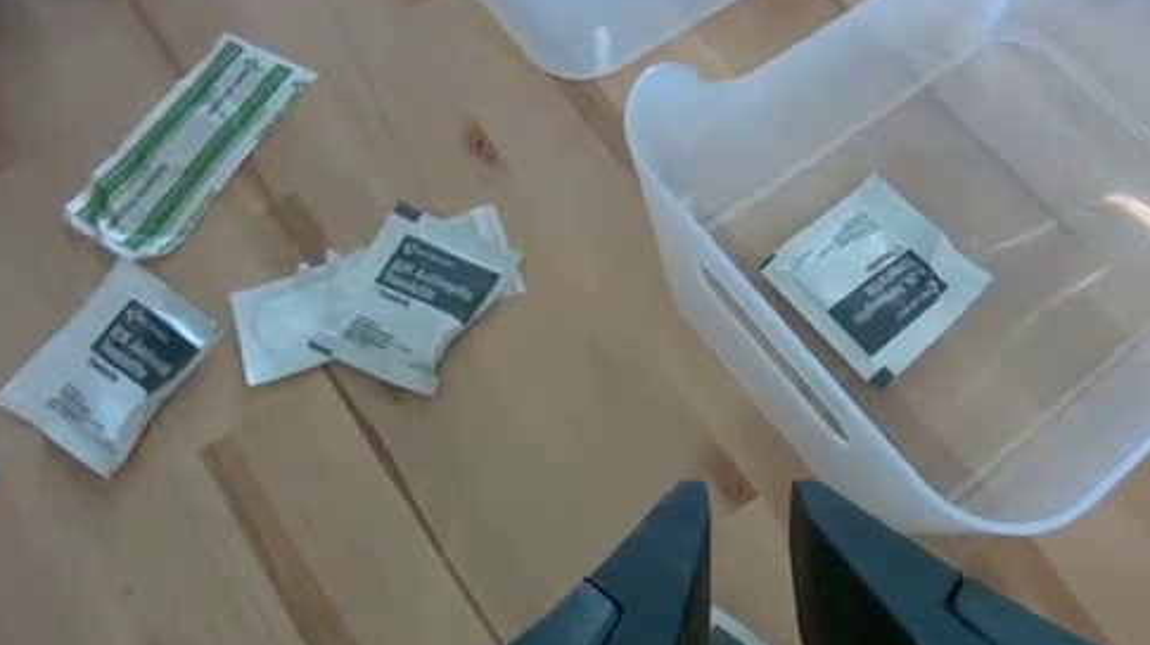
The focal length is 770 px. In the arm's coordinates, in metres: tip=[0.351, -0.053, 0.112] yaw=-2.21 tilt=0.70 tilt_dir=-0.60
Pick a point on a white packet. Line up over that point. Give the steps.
White packet: at (110, 368)
Where the gripper would land: (739, 596)
Gap right in the image ≈ -0.196 m
Gap up in the image ≈ 0.066 m
Image right, in the arm's axes = (cos(yaw), sin(yaw)) = (cos(-2.21), sin(-2.21)) = (-0.597, -0.803)
Image up, in the arm's axes = (-sin(yaw), cos(yaw)) = (0.803, -0.597)
Move = gap right × image right + gap up × image up = -0.196 × (-0.597, -0.803) + 0.066 × (0.803, -0.597) = (0.170, 0.118) m
Goal = tip + move = (0.351, -0.053) + (0.170, 0.118) = (0.521, 0.065) m
Length of the move = √(0.170² + 0.118²) = 0.207 m
Already lined up (within 0.02 m)? 0.207 ≥ 0.02, so no
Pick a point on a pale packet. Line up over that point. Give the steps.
Pale packet: at (430, 276)
Where the gripper would land: (739, 596)
Gap right in the image ≈ -0.099 m
Gap up in the image ≈ 0.098 m
Image right, in the arm's axes = (cos(yaw), sin(yaw)) = (cos(-2.21), sin(-2.21)) = (-0.597, -0.803)
Image up, in the arm's axes = (-sin(yaw), cos(yaw)) = (0.803, -0.597)
Move = gap right × image right + gap up × image up = -0.099 × (-0.597, -0.803) + 0.098 × (0.803, -0.597) = (0.138, 0.021) m
Goal = tip + move = (0.351, -0.053) + (0.138, 0.021) = (0.489, -0.032) m
Length of the move = √(0.138² + 0.021²) = 0.140 m
Already lined up (within 0.02 m)? 0.140 ≥ 0.02, so no
